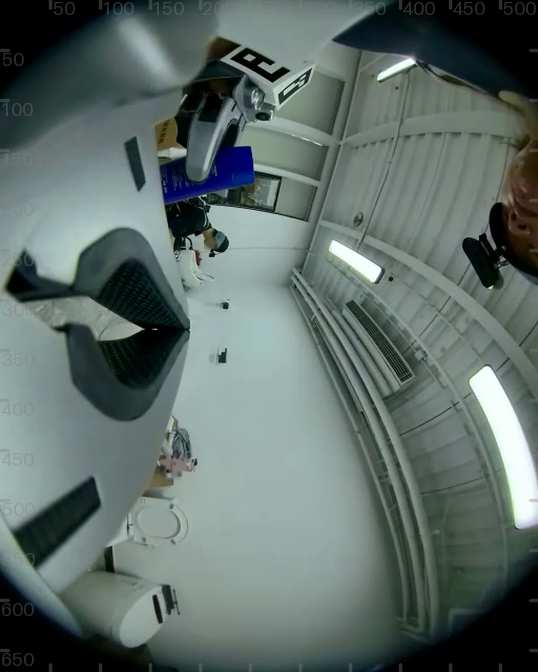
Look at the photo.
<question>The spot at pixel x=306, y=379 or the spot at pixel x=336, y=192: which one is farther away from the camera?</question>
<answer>spot at pixel x=336, y=192</answer>
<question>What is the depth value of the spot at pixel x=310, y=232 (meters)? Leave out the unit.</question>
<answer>3.02</answer>
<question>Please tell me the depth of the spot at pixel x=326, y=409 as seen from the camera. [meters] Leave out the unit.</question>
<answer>1.66</answer>
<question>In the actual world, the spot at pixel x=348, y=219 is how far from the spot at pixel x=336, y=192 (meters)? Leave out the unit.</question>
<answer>0.80</answer>
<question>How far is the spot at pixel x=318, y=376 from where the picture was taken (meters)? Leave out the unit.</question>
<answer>1.99</answer>
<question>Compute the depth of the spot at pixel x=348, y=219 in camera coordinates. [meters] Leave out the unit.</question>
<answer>2.12</answer>
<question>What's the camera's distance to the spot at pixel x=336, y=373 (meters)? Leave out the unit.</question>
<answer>2.02</answer>
